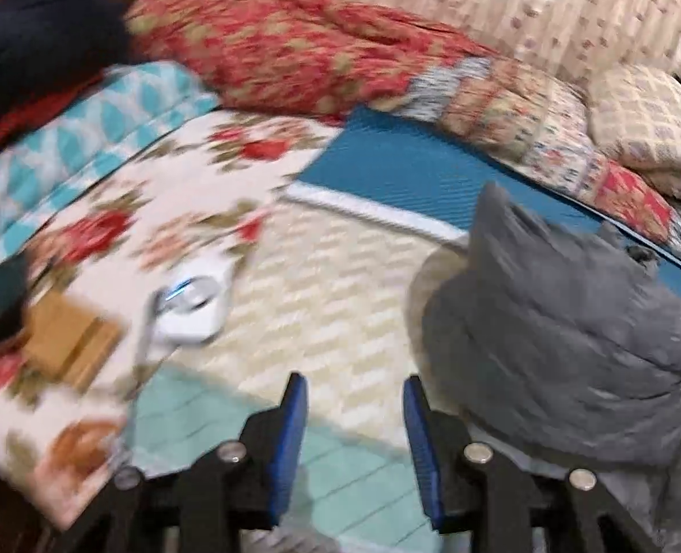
| distance from camera to the blue mat at (x=406, y=169) (centimeters) | 58.6 |
| more distant: the tan block at (x=66, y=342) or point (x=202, y=476) | tan block at (x=66, y=342) |
| point (x=173, y=219) distance from lens (centimeters) | 41.9 |
| sensor-to-point (x=269, y=485) distance (centimeters) | 6.6 |
| point (x=223, y=254) z-depth (centimeters) | 38.3 |
| point (x=224, y=84) vs point (x=199, y=401) nearer | point (x=199, y=401) |
| point (x=343, y=132) camera depth (centimeters) | 64.8 |
